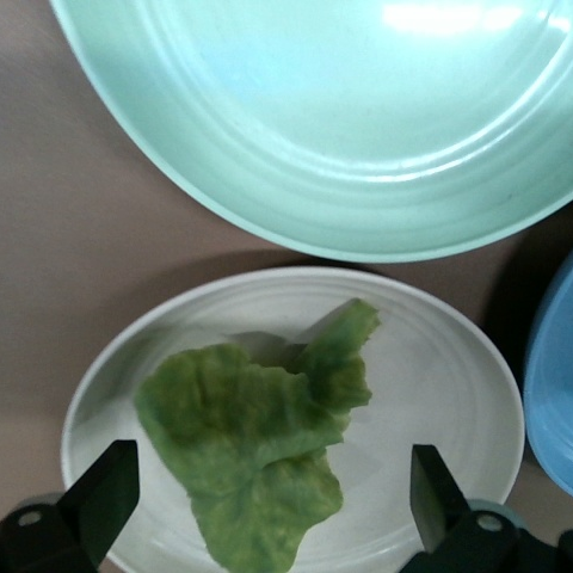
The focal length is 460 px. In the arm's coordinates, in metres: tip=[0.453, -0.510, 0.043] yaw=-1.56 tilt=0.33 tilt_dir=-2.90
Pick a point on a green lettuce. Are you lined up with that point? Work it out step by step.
Green lettuce: pixel (258, 442)
Spot straight below the gripper: (274, 441)
Gap right in the image: about -0.006 m
Gap up in the image: about 0.001 m
Image right, in the arm's axes = (cos(yaw), sin(yaw)) = (cos(-1.56), sin(-1.56)) = (0.011, -1.000)
Image up, in the arm's axes = (-sin(yaw), cos(yaw)) = (1.000, 0.011)
Move = gap right * image right + gap up * image up = -0.006 * (0.011, -1.000) + 0.001 * (1.000, 0.011) = (0.001, 0.006) m
Target = tip + move = (0.453, -0.510) + (0.001, 0.006) = (0.454, -0.504) m
Distance to move = sqrt(0.001^2 + 0.006^2) = 0.006 m
Lined up (within 0.02 m)? 0.006 < 0.02, so yes
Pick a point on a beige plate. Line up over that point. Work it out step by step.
Beige plate: pixel (444, 370)
Spot straight below the gripper: (274, 441)
Gap right in the image: about 0.076 m
Gap up in the image: about 0.008 m
Image right, in the arm's axes = (cos(yaw), sin(yaw)) = (cos(-1.56), sin(-1.56)) = (0.011, -1.000)
Image up, in the arm's axes = (-sin(yaw), cos(yaw)) = (1.000, 0.011)
Move = gap right * image right + gap up * image up = 0.076 * (0.011, -1.000) + 0.008 * (1.000, 0.011) = (0.009, -0.076) m
Target = tip + move = (0.453, -0.510) + (0.009, -0.076) = (0.462, -0.586) m
Distance to move = sqrt(0.009^2 + (-0.076)^2) = 0.077 m
Lined up already (within 0.02 m)? 0.077 >= 0.02, so no
